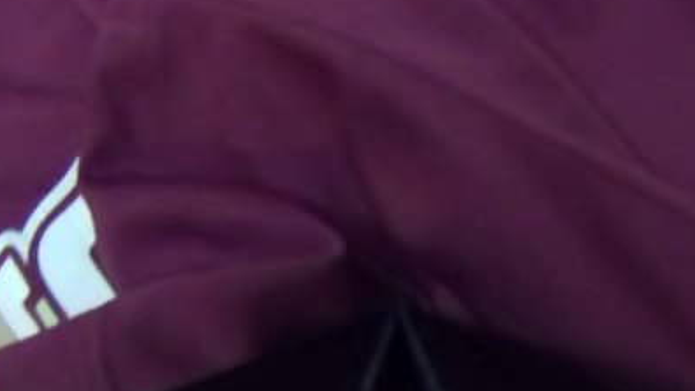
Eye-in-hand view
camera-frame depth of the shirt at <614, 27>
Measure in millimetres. Around 100 mm.
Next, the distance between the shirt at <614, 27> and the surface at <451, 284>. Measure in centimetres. approx 6 cm
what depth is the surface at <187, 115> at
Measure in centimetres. Its depth is about 11 cm.
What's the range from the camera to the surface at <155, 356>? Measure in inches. It's 4 in away.
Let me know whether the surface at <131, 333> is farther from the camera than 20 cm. no
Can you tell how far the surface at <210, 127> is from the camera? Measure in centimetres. Somewhere near 11 cm.
